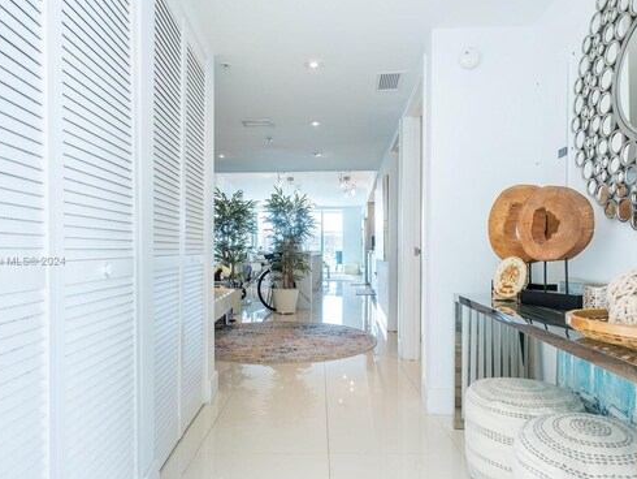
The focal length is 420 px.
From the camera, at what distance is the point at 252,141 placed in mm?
5402

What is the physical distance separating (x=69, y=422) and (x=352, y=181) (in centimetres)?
969

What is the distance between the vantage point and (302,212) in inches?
269

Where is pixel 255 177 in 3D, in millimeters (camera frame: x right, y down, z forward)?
(-1484, -1433, 9984)

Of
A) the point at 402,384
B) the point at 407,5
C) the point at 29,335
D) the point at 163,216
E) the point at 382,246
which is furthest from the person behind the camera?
the point at 382,246

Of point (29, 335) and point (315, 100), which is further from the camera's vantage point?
point (315, 100)

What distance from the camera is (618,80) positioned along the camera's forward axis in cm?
181

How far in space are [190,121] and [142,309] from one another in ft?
4.27

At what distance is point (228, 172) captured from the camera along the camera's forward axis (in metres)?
7.34

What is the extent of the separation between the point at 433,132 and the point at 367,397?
1.84 meters

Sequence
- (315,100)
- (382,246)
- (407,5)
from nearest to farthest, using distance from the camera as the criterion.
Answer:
1. (407,5)
2. (315,100)
3. (382,246)

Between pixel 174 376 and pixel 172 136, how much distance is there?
1.22 m

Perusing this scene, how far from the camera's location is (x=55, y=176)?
1.06 metres

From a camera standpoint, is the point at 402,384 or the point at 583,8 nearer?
the point at 583,8

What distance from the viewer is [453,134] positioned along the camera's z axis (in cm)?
273

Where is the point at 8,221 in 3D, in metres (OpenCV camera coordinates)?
(-0.66, -0.04, 0.90)

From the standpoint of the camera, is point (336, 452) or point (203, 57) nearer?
point (336, 452)

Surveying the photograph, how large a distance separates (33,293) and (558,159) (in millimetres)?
2560

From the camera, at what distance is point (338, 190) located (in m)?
12.7

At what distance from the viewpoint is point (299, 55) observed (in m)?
3.02

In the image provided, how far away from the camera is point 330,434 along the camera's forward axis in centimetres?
232

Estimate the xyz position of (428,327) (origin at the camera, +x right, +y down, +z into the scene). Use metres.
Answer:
(0.72, 0.58, 2.75)

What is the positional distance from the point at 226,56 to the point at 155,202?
1598 millimetres
